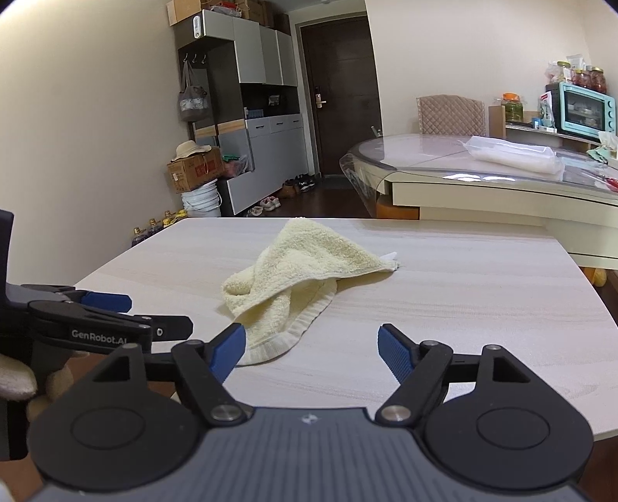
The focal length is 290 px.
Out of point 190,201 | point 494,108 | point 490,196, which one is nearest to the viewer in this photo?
point 490,196

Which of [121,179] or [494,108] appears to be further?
[121,179]

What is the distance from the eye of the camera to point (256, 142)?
2543mm

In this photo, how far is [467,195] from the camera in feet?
1.36

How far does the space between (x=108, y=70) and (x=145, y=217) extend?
3.825ft

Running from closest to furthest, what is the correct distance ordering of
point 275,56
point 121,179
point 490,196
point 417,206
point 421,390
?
1. point 421,390
2. point 490,196
3. point 417,206
4. point 121,179
5. point 275,56

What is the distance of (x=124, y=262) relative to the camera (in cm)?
48.0

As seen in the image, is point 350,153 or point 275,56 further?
point 275,56

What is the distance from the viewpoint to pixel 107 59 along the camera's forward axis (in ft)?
4.24

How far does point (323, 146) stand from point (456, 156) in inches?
127.50

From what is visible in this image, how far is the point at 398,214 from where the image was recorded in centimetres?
49.4

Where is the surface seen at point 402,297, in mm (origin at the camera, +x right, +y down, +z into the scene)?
(97, 47, 286)

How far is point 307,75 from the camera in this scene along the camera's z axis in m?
3.13

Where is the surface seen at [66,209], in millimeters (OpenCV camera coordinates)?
(-1479, -272, 1289)

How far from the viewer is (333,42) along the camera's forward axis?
2.88 m

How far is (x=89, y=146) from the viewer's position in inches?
53.95

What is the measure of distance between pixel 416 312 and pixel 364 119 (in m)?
3.39

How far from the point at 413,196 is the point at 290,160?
9.549 feet

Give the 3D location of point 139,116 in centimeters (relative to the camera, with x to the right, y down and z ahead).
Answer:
(-125.2, -101.1, 170.2)

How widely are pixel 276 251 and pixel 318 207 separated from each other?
2.42m

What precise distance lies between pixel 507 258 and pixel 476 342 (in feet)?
0.57

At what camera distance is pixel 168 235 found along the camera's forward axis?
1.915 feet

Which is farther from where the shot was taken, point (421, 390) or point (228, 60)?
point (228, 60)
